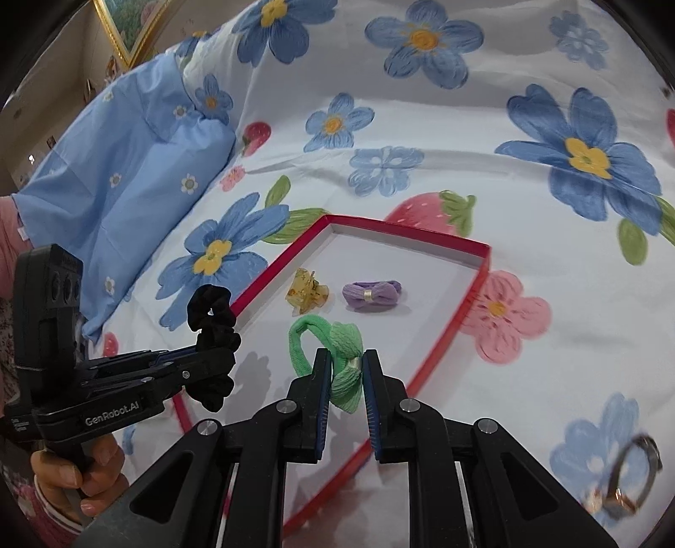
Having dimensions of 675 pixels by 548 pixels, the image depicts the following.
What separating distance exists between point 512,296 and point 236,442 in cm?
20.9

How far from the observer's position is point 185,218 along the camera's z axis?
1.714 ft

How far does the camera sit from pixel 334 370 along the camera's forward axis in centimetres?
11.3

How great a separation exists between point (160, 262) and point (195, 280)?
18.9cm

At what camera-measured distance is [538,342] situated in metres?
0.149

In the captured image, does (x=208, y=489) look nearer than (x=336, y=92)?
Yes

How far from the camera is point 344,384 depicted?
0.111 metres

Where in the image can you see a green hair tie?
(338, 358)

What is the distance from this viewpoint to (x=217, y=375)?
0.158 metres

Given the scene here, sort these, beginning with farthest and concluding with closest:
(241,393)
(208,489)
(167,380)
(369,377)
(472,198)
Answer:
1. (472,198)
2. (241,393)
3. (167,380)
4. (369,377)
5. (208,489)

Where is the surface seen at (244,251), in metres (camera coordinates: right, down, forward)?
(-0.144, -0.056, 0.359)

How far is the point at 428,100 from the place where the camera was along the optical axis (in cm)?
31.3

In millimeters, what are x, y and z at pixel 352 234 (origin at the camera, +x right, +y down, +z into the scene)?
(11, -66, 307)

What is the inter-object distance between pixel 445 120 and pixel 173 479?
17.85 inches

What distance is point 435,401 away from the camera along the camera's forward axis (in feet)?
0.517

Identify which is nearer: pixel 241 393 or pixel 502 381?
pixel 502 381

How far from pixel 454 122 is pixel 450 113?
2.1cm

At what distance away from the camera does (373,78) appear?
325 mm
